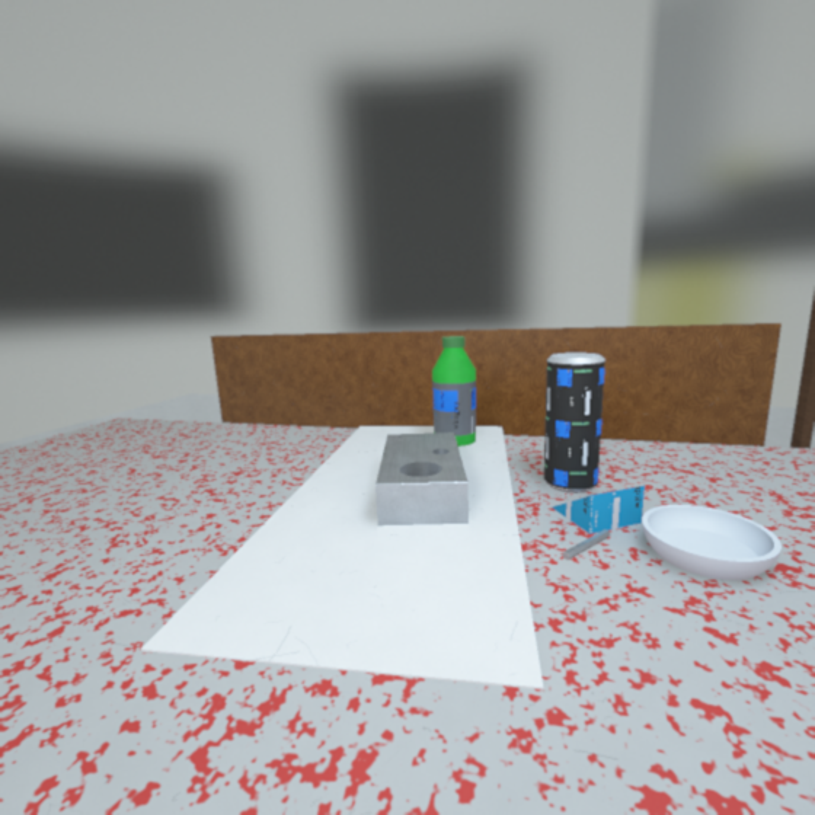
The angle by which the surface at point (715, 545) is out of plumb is 90 degrees.
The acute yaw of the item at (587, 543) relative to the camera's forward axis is 55 degrees.
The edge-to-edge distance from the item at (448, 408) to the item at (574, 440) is 14.0 centimeters.
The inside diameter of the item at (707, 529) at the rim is 7.7 centimeters.
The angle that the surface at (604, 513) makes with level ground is 90 degrees.
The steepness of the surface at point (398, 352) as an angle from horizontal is 90 degrees.
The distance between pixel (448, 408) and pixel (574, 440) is 19.6 centimeters.
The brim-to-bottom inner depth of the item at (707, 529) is 1.6 centimeters.
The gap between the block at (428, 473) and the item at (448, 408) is 6.5 centimeters.
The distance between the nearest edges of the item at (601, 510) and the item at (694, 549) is 1.1 centimeters.
